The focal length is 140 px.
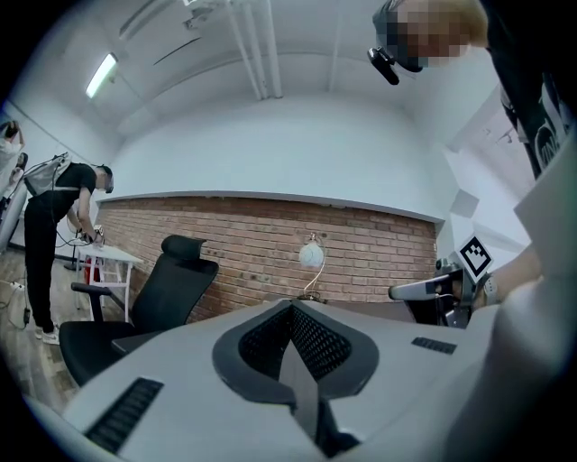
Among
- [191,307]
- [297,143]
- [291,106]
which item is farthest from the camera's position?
[291,106]

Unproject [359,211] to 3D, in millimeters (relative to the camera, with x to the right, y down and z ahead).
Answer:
(546, -157, 986)

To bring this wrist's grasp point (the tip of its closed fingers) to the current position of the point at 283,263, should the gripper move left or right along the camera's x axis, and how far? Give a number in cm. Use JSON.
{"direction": "left", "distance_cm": 4.8}

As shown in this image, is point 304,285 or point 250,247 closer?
point 304,285

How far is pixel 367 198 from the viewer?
2.807 ft

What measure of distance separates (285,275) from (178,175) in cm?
137.5

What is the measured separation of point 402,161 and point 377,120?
57.6 cm

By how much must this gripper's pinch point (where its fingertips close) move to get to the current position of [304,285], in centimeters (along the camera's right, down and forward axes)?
(9.5, 31.5, 77.9)

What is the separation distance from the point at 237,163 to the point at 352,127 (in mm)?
1090

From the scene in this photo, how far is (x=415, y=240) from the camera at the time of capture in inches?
35.15

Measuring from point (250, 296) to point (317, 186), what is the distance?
908 mm

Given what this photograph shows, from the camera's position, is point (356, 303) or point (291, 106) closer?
point (356, 303)

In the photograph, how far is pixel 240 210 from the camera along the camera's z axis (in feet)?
3.479

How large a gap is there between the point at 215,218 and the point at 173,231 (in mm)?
502

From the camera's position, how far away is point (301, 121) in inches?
42.54

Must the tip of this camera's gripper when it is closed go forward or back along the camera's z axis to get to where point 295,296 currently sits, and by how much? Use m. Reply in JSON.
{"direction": "forward", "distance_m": 0.765}

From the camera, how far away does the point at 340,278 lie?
0.883 metres

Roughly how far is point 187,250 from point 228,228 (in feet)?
1.195

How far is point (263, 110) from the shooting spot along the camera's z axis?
1.185 meters

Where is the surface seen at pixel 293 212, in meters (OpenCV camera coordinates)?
(0.032, -0.146, 1.022)

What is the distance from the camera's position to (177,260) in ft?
2.594

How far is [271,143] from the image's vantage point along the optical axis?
3.404ft

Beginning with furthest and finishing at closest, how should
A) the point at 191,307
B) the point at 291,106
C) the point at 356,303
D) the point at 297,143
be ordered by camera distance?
the point at 291,106, the point at 297,143, the point at 356,303, the point at 191,307

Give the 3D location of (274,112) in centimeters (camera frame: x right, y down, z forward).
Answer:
(-15.5, -125.8, 115.7)

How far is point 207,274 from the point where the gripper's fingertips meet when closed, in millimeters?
832

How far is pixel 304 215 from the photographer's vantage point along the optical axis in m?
1.010

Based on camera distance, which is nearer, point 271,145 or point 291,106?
point 271,145
